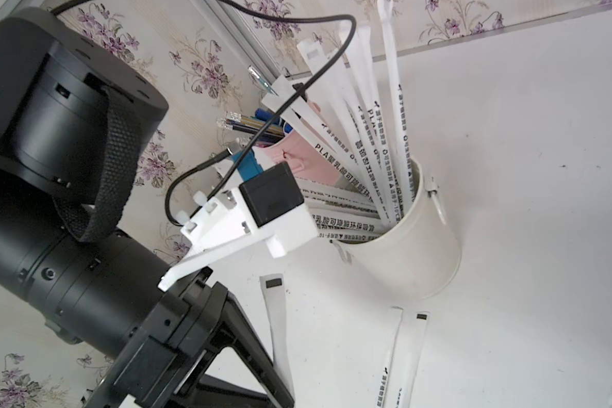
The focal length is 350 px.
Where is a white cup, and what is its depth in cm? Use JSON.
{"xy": [412, 258], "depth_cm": 30.0}
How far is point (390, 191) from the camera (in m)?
0.31
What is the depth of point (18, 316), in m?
0.58
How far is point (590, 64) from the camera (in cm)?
36.3
